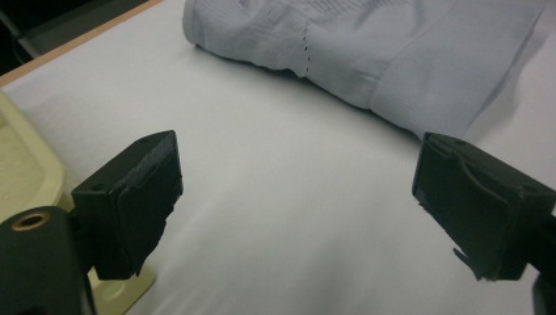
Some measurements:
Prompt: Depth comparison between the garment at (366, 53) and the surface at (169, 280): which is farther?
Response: The garment at (366, 53).

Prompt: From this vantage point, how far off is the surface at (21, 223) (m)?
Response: 0.062m.

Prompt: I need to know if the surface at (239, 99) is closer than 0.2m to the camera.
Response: No.

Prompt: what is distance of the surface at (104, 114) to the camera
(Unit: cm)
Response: 25.5cm.

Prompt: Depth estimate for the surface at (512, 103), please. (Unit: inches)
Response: 7.5in.

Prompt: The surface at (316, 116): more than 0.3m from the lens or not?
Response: No.

